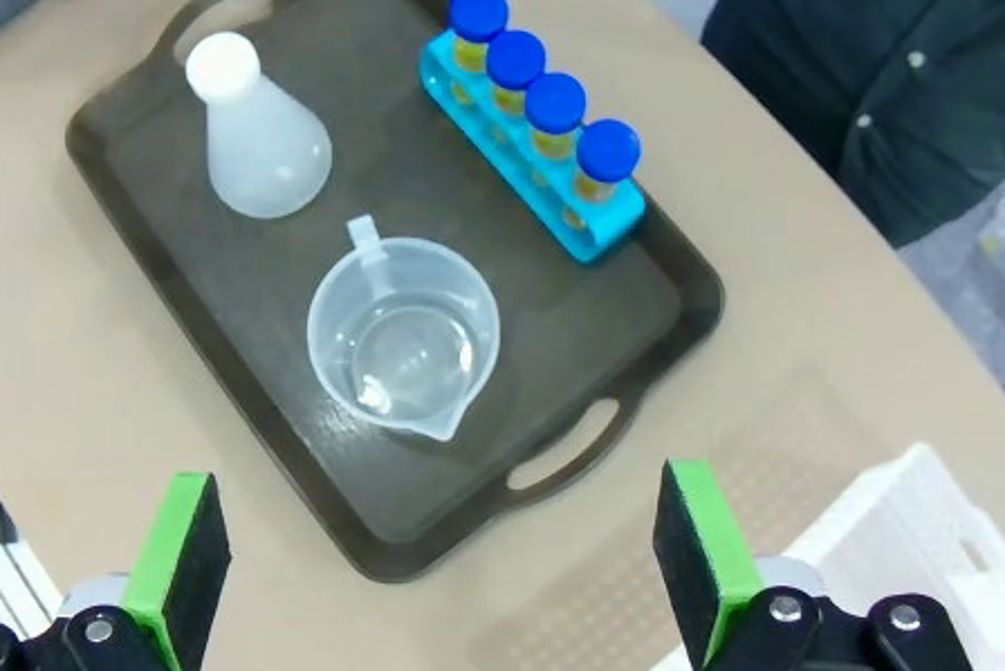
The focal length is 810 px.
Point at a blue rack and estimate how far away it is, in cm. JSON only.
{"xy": [586, 227], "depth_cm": 50.1}
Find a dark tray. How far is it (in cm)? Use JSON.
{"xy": [595, 333], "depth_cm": 51.2}
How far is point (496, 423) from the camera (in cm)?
49.7
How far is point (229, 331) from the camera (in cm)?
51.8
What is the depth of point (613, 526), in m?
0.479
